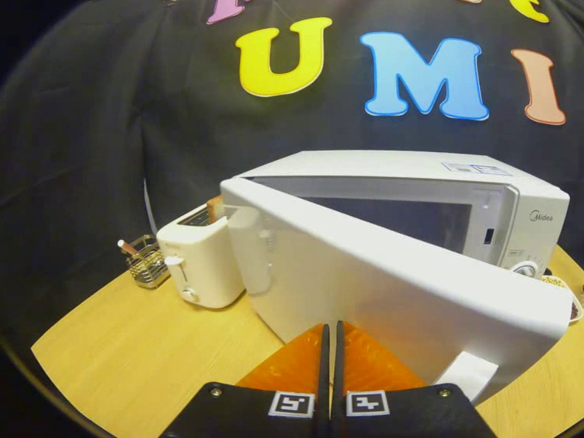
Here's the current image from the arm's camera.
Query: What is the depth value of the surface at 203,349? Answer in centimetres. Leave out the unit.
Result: 32.3
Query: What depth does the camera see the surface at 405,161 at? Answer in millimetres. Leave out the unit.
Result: 296
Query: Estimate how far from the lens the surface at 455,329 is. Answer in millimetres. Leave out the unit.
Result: 80
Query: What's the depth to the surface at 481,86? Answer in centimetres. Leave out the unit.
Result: 43.2
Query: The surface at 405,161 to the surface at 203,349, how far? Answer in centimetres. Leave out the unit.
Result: 42.1
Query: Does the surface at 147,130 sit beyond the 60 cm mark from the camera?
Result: Yep
